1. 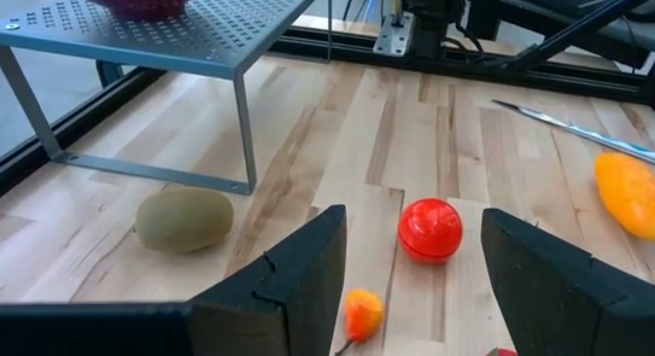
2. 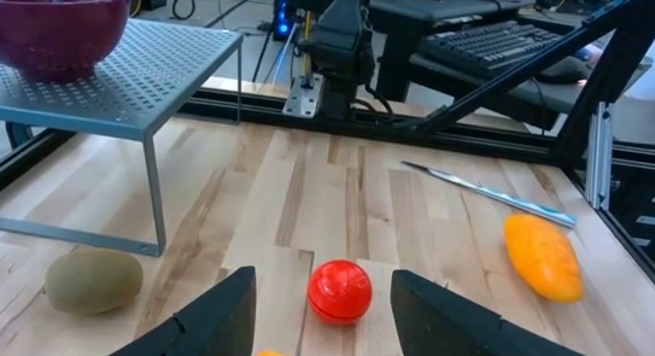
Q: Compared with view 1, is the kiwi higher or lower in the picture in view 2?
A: lower
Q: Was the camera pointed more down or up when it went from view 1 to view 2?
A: up
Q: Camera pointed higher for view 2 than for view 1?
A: yes
